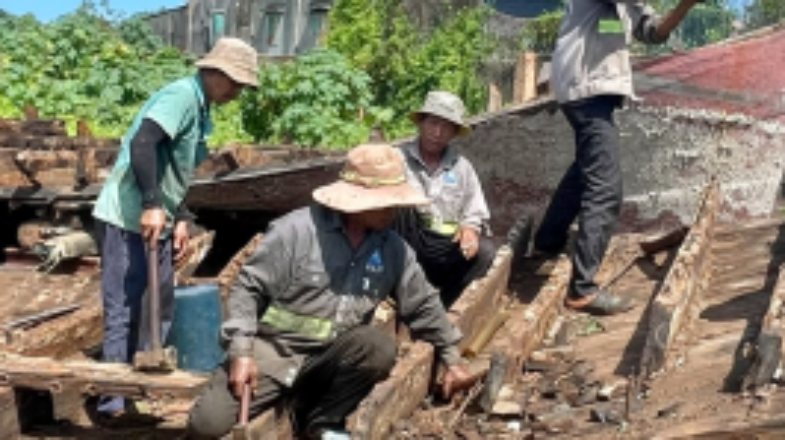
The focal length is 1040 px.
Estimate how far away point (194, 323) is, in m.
4.504
